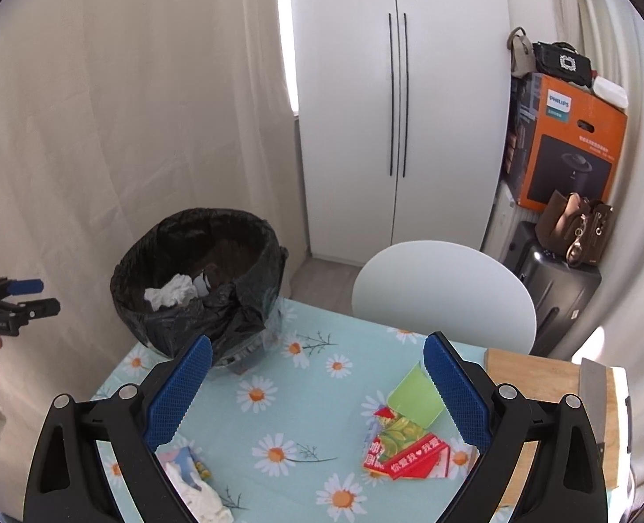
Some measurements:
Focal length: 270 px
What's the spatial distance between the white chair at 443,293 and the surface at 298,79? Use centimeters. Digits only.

116.1

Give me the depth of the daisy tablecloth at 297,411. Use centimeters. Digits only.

33.4

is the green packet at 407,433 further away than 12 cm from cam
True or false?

true

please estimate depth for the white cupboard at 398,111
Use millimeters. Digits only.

1031

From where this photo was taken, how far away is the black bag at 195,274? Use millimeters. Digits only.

465

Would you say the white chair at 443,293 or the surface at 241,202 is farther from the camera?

surface at 241,202

